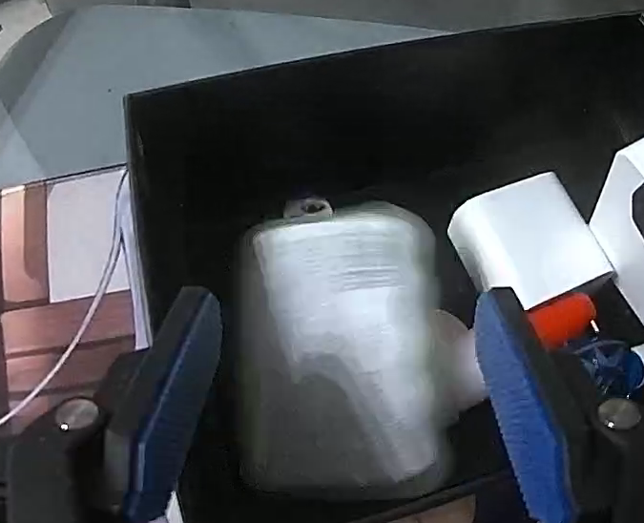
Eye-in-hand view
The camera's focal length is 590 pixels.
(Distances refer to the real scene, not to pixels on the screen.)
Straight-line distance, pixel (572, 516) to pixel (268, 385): 94 millimeters.
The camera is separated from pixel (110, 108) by 246 millimeters.
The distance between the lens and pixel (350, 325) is 154 millimeters.
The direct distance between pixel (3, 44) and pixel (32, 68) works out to 37 millimeters.
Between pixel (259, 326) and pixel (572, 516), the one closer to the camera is pixel (572, 516).
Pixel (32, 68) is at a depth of 261 millimeters.
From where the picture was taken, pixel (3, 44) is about 274 millimeters away.
